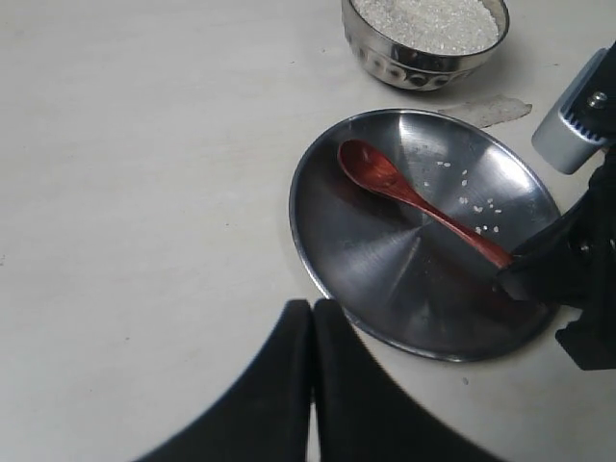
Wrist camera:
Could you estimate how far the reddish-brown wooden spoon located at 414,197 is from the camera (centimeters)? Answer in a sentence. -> It's about 35.5 cm away.
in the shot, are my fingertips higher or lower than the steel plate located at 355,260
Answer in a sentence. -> In the shot, the fingertips appear lower than the steel plate located at 355,260.
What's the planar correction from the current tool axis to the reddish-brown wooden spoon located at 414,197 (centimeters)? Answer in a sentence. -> Move the gripper 7.9 cm to the right and 4.4 cm down.
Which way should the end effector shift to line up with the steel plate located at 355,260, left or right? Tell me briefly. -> Right!
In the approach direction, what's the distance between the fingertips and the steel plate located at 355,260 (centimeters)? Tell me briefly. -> About 19.1 cm along the axis.
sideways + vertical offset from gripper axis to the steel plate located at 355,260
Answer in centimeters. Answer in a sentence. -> The in-plane displacement from the gripper axis to the steel plate located at 355,260 amounts to 3.2 cm to the right and 7.5 cm down.
